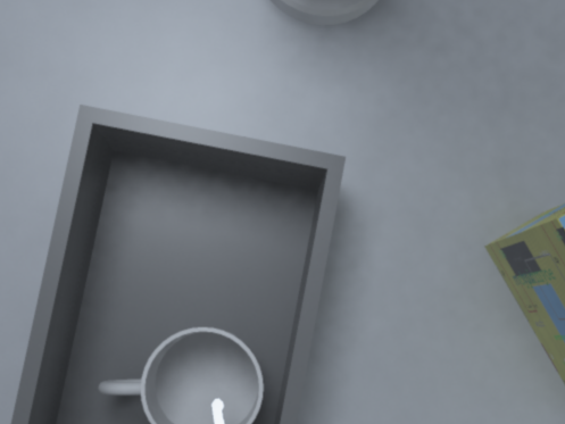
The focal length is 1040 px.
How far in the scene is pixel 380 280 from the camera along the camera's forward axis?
886mm

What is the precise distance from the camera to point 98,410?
34.04 inches

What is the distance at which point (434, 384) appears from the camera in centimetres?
87.7

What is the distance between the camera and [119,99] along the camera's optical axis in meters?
0.899

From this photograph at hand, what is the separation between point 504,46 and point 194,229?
0.316 metres

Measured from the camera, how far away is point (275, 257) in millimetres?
883

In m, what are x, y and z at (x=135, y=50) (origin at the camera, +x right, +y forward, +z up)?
(-0.126, 0.904, 0.139)

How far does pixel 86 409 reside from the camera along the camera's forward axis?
86.4 cm

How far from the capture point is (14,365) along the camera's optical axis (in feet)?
2.855

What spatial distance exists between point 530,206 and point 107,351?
0.382 metres

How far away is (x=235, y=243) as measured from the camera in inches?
34.79

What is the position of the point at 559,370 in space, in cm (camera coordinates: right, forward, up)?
(23.5, 86.9, -13.4)
